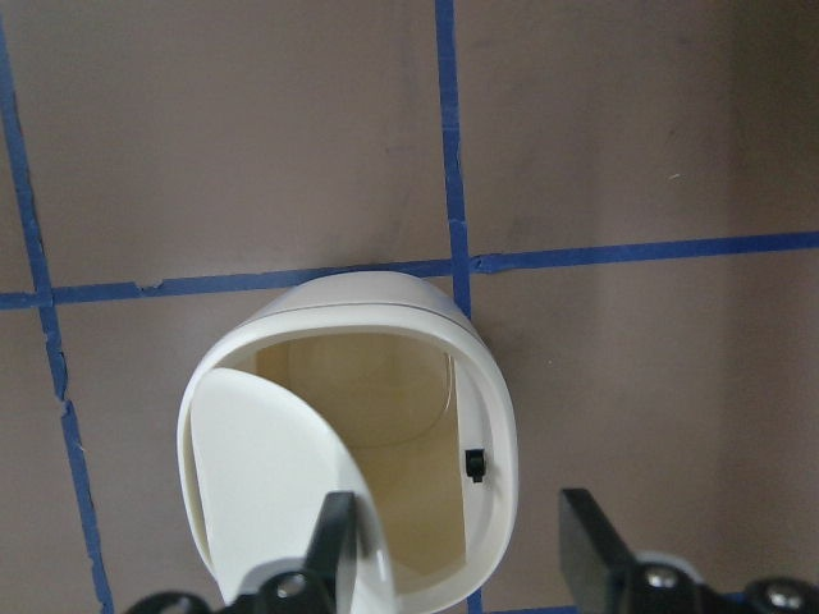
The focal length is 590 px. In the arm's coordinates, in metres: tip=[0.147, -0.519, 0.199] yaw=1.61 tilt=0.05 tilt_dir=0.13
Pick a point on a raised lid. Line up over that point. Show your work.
Raised lid: pixel (262, 473)
Spot straight below the gripper: (431, 357)
Gap right in the picture: about -0.062 m
Gap up in the picture: about -0.004 m
Picture right, in the arm's axes = (cos(yaw), sin(yaw)) = (cos(1.61), sin(1.61)) = (-0.039, 0.999)
Picture up, in the arm's axes = (-sin(yaw), cos(yaw)) = (-0.999, -0.039)
Move = gap right * picture right + gap up * picture up = -0.062 * (-0.039, 0.999) + (-0.004) * (-0.999, -0.039) = (0.006, -0.062) m
Goal = tip + move = (0.147, -0.519) + (0.006, -0.062) = (0.153, -0.581) m
Distance to move = sqrt(0.006^2 + (-0.062)^2) = 0.062 m
Lined up before moving (within 0.02 m)? 0.062 >= 0.02, so no
